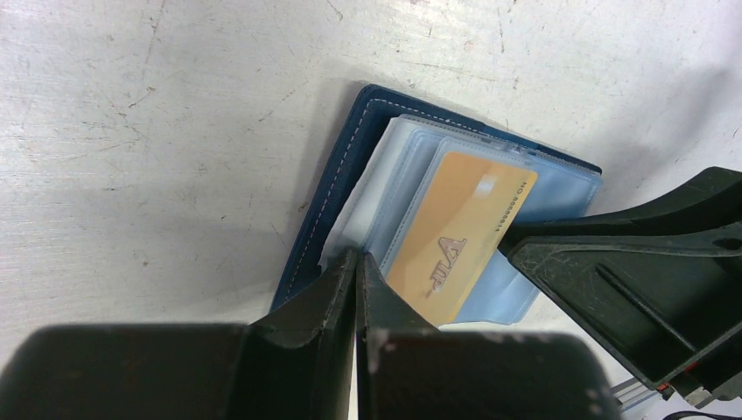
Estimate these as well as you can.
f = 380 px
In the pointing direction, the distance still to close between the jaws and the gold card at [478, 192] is 0.022 m.
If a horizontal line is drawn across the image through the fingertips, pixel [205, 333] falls below it.
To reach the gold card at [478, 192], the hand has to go right.
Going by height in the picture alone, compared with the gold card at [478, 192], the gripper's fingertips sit lower.
